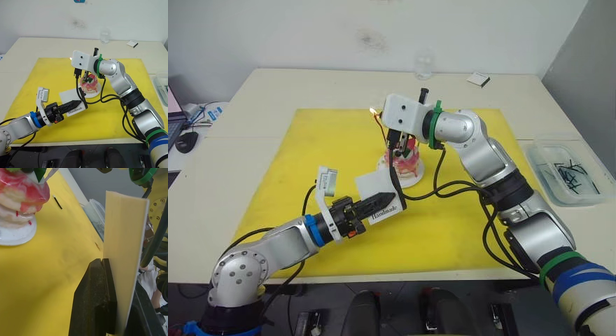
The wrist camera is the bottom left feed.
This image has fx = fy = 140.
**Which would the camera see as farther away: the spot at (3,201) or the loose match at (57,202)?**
loose match at (57,202)

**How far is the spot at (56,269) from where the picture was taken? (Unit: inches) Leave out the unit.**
7.9

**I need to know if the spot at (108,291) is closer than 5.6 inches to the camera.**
Yes.

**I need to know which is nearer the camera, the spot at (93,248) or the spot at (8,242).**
spot at (8,242)

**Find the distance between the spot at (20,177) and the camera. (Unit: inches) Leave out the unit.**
5.2

